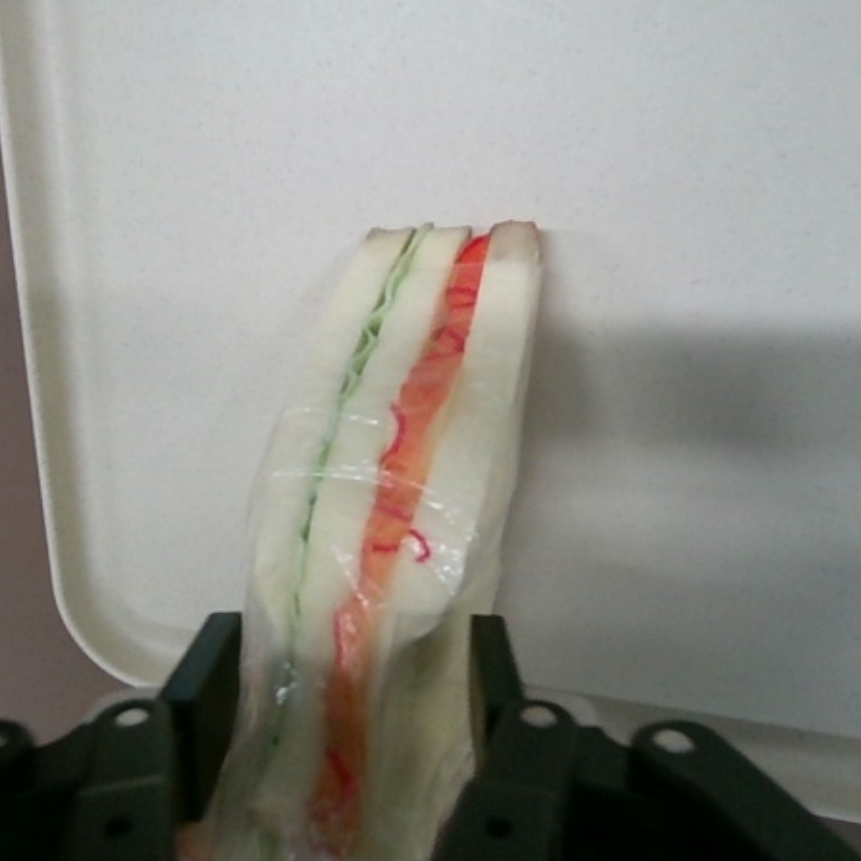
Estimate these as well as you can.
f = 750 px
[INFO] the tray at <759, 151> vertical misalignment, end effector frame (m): up: 0.110
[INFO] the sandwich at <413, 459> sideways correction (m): right: 0.012
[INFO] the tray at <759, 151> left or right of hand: right
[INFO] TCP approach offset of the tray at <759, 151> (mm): 31
